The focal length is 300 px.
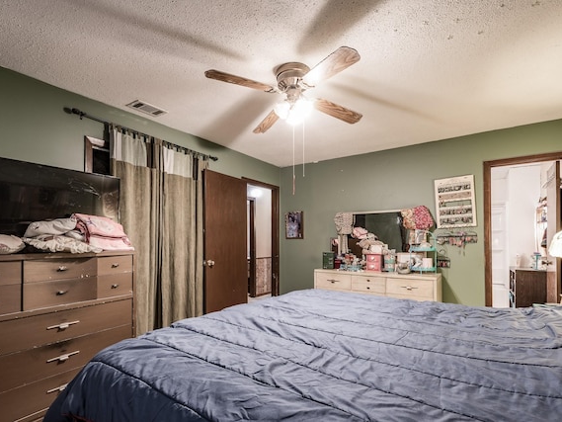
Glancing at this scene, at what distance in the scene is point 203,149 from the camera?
146 inches

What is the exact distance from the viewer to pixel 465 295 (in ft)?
11.7

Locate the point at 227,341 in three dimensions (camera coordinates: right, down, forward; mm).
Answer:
(-246, 601, 1381)

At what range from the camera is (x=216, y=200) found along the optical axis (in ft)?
12.1

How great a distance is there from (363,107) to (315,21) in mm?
1253

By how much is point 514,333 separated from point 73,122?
334 centimetres

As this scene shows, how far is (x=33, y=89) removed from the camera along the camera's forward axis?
89.6 inches

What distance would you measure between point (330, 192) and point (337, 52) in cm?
319

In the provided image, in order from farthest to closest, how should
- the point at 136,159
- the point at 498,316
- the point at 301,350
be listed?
1. the point at 136,159
2. the point at 498,316
3. the point at 301,350

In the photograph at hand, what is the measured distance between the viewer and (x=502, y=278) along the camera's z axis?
5.91 meters

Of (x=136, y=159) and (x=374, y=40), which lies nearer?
(x=374, y=40)

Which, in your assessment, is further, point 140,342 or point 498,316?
point 498,316

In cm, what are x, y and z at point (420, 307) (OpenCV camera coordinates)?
(92, 64, 200)

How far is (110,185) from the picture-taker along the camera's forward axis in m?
2.68

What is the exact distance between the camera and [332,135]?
3591 millimetres

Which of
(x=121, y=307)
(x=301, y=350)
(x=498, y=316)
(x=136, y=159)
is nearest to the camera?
(x=301, y=350)

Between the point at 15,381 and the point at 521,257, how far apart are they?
6.56 metres

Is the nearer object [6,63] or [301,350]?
[301,350]

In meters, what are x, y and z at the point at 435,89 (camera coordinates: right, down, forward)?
(1.24, -0.98, 2.43)

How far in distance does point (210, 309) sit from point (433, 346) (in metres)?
2.72

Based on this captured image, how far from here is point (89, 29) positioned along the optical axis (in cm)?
173

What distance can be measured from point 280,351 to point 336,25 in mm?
1716

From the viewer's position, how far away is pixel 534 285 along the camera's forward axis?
3970mm
